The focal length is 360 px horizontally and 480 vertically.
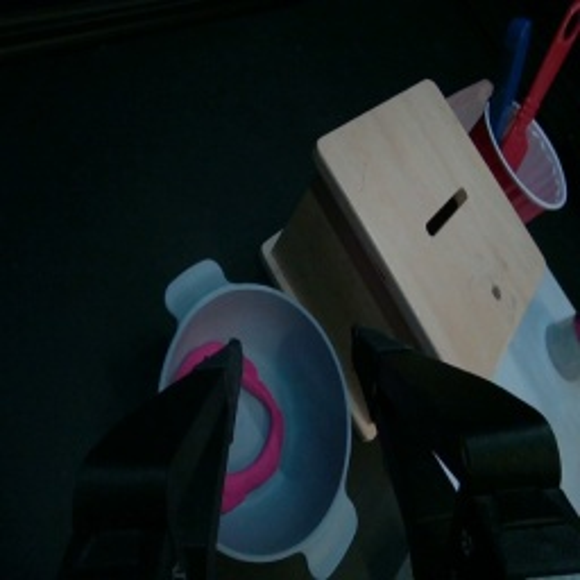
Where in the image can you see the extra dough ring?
(250, 427)

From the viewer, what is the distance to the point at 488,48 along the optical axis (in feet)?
1.94

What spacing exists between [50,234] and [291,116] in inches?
8.96

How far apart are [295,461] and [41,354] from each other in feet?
0.55

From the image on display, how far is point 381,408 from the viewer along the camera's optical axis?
0.12 m

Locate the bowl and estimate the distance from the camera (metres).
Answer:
[306, 465], 0.234 metres

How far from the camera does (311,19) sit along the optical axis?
41.5cm

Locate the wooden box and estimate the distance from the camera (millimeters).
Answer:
(431,216), 229 millimeters

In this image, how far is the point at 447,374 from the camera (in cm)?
9.6

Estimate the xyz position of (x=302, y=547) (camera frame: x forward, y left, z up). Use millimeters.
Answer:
(186, -5, -100)

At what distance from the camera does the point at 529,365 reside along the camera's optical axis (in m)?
0.40

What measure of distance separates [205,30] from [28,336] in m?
0.26

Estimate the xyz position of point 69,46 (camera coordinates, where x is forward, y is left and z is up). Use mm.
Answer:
(278, 177, 148)

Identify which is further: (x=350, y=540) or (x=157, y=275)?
(x=157, y=275)

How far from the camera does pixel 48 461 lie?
200mm

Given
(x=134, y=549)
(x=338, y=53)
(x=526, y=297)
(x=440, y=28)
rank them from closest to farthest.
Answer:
(x=134, y=549)
(x=526, y=297)
(x=338, y=53)
(x=440, y=28)

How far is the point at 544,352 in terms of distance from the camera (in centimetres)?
41.8

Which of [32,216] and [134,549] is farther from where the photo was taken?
[32,216]

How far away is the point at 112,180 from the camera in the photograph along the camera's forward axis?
26.2 cm

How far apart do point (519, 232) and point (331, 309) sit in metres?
0.15
